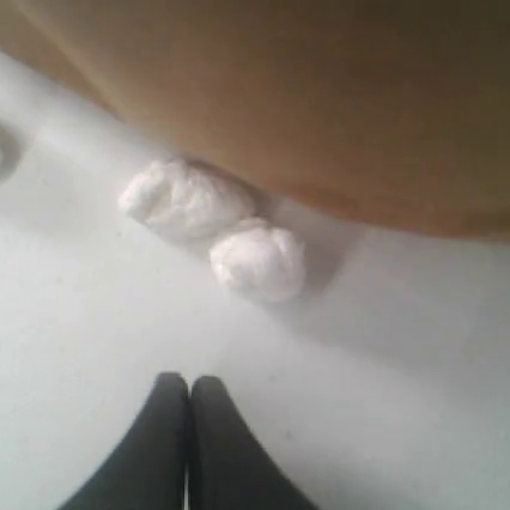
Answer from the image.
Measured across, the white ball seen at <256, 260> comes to 2.0 cm.
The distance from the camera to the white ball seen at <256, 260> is 12.0 cm.
